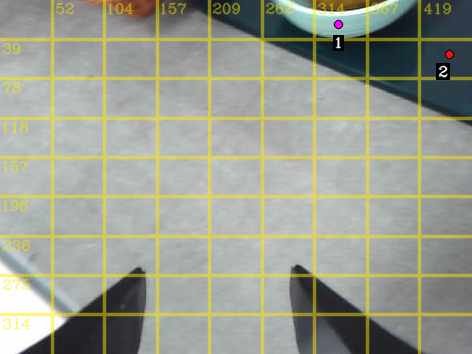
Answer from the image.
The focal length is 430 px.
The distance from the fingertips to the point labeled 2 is 26.2 centimeters.
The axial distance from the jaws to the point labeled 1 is 18.8 centimeters.
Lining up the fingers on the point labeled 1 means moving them 7.7 centimeters to the right and 6.3 centimeters up.
